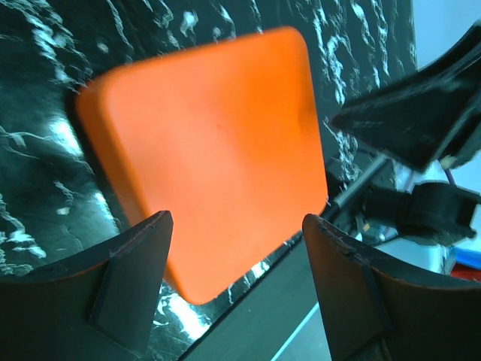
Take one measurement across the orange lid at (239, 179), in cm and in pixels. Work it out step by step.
Physical size ≈ 18.1 cm
Edges: (178, 52), (273, 251)
Size in pixels = √((273 − 178)² + (251 − 52)²) = 221 px
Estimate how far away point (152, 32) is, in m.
0.240
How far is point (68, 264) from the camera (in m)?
0.080
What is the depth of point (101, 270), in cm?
7.7
